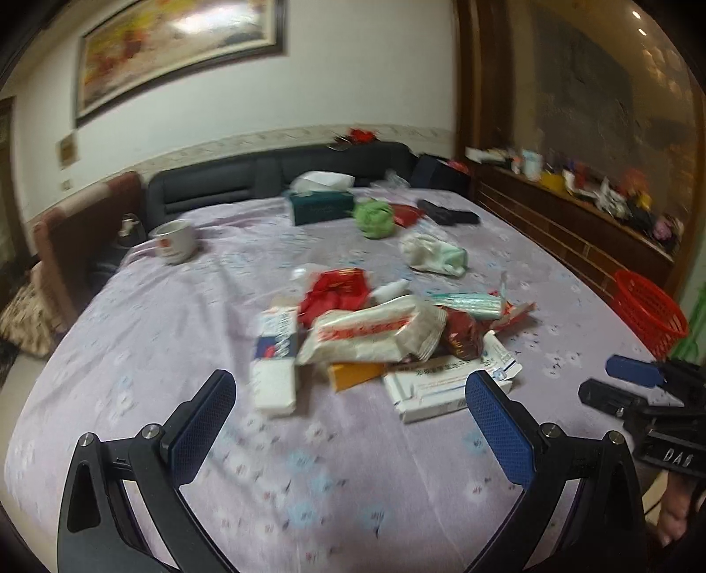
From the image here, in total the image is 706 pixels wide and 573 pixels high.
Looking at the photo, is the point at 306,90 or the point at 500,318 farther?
the point at 306,90

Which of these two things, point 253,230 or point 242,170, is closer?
point 253,230

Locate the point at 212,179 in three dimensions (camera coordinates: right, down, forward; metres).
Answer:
(-0.847, -0.698, 1.395)

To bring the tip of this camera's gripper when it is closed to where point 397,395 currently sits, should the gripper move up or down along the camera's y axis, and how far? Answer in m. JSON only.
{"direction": "down", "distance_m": 0.046}

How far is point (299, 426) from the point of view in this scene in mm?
193

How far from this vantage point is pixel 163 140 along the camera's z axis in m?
1.358

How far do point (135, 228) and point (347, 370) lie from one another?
1802 millimetres

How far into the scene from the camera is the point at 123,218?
124.7cm

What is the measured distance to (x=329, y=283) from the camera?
28.0cm

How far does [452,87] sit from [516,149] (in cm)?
76.3

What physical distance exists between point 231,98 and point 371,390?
1945 mm

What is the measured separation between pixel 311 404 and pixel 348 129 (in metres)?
1.808

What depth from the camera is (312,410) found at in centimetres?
20.7

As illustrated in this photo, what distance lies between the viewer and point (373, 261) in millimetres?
419

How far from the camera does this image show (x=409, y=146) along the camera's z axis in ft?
5.455

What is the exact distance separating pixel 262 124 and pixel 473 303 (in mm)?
1813

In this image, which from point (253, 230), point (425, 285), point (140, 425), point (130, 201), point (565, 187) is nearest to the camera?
point (140, 425)

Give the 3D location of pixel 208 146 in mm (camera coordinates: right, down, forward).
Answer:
(-978, -1011, 1471)

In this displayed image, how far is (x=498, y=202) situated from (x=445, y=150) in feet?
2.816

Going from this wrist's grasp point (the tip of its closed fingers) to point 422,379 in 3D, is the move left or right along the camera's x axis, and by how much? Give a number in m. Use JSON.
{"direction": "right", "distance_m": 0.060}

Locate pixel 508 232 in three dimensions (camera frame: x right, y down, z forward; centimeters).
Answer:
(36.5, -14.3, 54.3)

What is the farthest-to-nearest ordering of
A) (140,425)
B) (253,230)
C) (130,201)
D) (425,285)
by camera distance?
(130,201) → (253,230) → (425,285) → (140,425)

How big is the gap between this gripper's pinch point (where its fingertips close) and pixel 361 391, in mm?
107

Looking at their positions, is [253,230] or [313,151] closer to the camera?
[253,230]

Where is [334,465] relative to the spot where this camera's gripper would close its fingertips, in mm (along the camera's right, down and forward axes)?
(-12, 88, 36)

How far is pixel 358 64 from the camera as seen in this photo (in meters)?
1.319

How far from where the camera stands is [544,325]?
28.5 centimetres
